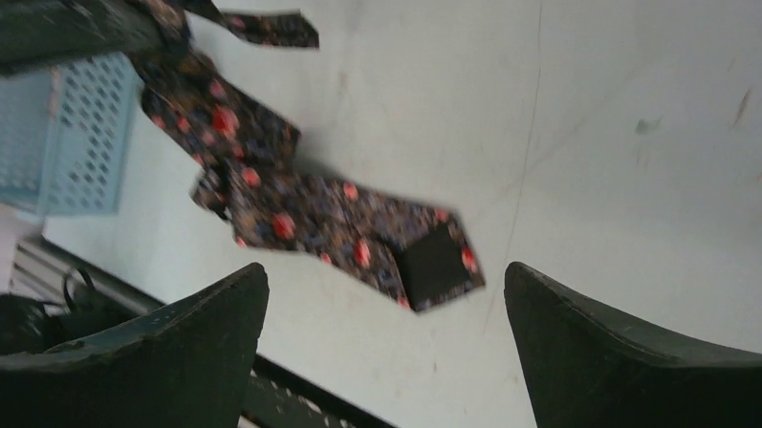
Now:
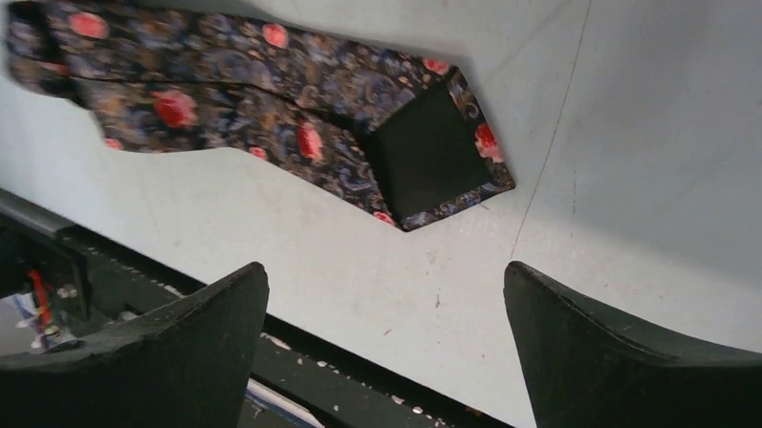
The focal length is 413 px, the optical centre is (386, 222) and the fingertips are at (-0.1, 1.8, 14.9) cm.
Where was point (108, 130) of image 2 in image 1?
[239, 232]
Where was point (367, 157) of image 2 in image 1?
[397, 263]
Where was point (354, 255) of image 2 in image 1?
[380, 332]
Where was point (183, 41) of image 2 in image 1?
[298, 190]
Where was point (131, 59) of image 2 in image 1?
[267, 196]
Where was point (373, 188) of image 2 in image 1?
[398, 282]
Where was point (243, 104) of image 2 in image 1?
[322, 227]
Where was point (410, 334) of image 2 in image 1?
[414, 394]
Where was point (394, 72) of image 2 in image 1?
[418, 217]
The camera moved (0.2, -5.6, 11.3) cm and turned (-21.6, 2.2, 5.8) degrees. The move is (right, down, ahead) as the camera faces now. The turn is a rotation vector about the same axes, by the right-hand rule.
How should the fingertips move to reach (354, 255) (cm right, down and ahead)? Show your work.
Same point in image 1: (380, 332)
Lens distortion: small
Without the rotation = (380, 332) rotated by (21.6, -2.2, -5.8) degrees = (367, 175)
Parallax in y = 175 - 255 = -80 px
Pixels from centre = 175 - 222 = -47 px
Depth = (focal length * move down - pixels from centre * move ahead) / parallax = (413 * (-5.6) - (-47) * 11.3) / (-80) = (-2312.8 - (-531.1)) / (-80) = -1781.7 / (-80) = 22.3 cm
Right of the camera = (x - centre x) * depth / focal length = (354 - 386) * 22.3 / 413 = -1.7 cm
Down from the camera = (y - centre y) * depth / focal length = (255 - 222) * 22.3 / 413 = 1.8 cm
Offset = (right, down, depth) - fingertips = (-1.7, 1.8, 22.3) - (-0.1, 1.8, 14.9) = (-1.6, 0.0, 7.4) cm
Would closing now pinch that exact spot? no
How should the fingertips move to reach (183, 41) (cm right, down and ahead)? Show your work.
Same point in image 1: (298, 190)
Lens distortion: small
Without the rotation = (298, 190) rotated by (21.6, -2.2, -5.8) degrees = (259, 31)
Parallax in x = 259 - 183 = 76 px
Pixels from centre = 259 - 386 = -127 px
Depth = (focal length * move right - pixels from centre * move ahead) / parallax = (413 * 0.2 - (-127) * 11.3) / 76 = (82.6 - (-1435.1)) / 76 = 1517.7 / 76 = 20.0 cm
Right of the camera: about -10.0 cm
Down from the camera: about -8.9 cm
Offset = (right, down, depth) - fingertips = (-10.0, -8.9, 20.0) - (-0.1, 1.8, 14.9) = (-9.9, -10.7, 5.1) cm
Would closing now pinch that exact spot? no
